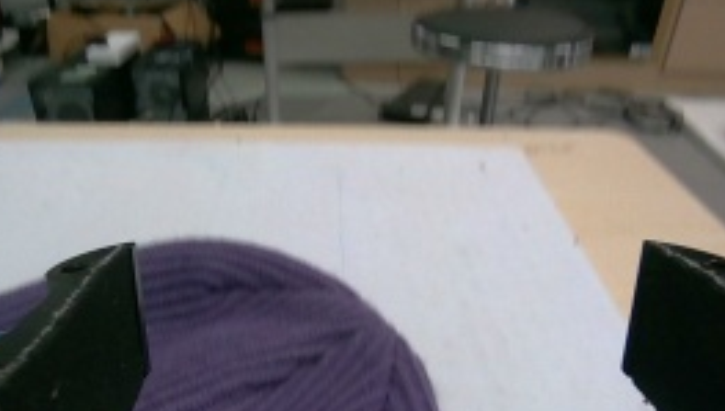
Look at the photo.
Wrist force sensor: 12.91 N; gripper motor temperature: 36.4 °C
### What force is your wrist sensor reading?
My wrist force sensor is reading 12.91 N.

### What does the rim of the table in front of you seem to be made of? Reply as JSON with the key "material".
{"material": "wood"}

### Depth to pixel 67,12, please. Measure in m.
The z-distance from the camera to pixel 67,12 is 2.56 m.

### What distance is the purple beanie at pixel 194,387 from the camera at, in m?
From the lens, the purple beanie at pixel 194,387 is about 0.19 m away.

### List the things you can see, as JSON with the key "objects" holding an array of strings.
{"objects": ["purple ribbed knitted item", "table with a white surface", "round stool", "black gripper fingers", "cables on the floor", "dark boxy objects on the floor"]}

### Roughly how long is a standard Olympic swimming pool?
A standard Olympic swimming pool is 50 metres long.

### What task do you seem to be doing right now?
I seem to be reaching toward a purple knitted item on the table, perhaps to pick it up.

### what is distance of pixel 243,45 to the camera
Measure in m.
Pixel 243,45 has a depth from the camera of 2.86 m.

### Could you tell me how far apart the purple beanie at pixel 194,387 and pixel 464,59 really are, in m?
The segment joining the purple beanie at pixel 194,387 and pixel 464,59 has a length of 0.94 m.

